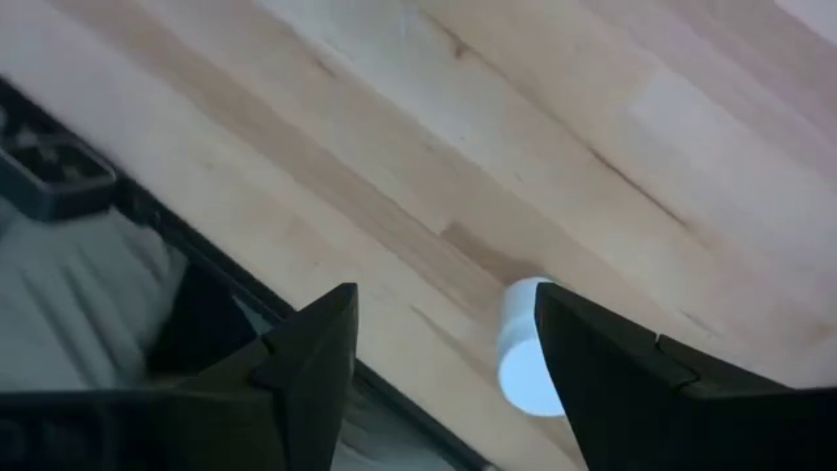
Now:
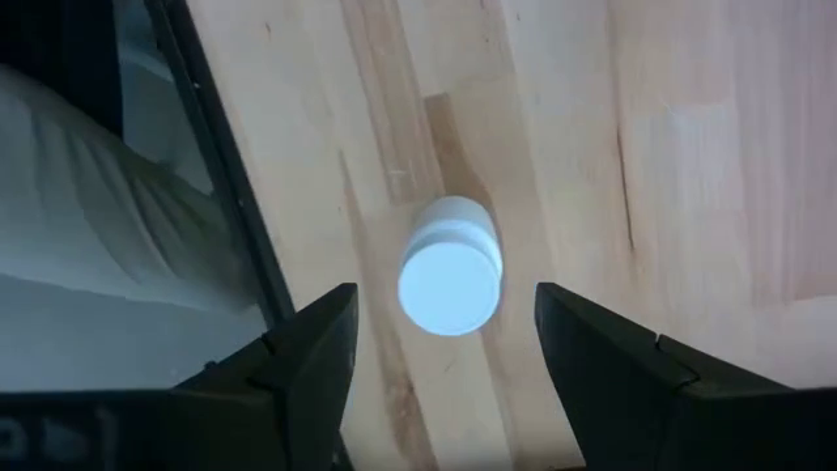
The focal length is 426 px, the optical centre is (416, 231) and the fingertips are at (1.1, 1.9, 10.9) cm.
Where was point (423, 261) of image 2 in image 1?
[515, 360]
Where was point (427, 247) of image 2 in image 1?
[514, 347]
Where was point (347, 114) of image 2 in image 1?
[398, 280]
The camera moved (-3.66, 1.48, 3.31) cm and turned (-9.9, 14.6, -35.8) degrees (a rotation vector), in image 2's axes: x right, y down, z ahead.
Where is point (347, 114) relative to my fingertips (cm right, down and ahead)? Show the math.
Match in image 1: (398, 280)
Lens distortion: small
With the camera's turn undone = (398, 280) rotated by (9.9, -14.6, 35.8) degrees = (289, 156)
Disparity in x = 289 - 347 = -58 px
Pixels from centre = 289 - 416 = -127 px
Depth = (focal length * move right - pixels from centre * move ahead) / disparity = (426 * (-3.66) - (-127) * 3.31) / (-58) = (-1559.16 - (-420.37)) / (-58) = -1138.79 / (-58) = 19.6 cm
Right of the camera = (x - centre x) * depth / focal length = (347 - 416) * 19.6 / 426 = -3.2 cm
Down from the camera = (y - centre y) * depth / focal length = (114 - 231) * 19.6 / 426 = -5.4 cm
Offset = (right, down, depth) - fingertips = (-3.2, -5.4, 19.6) - (1.1, 1.9, 10.9) = (-4.3, -7.3, 8.7) cm
Would the fingertips close on that exact spot? no
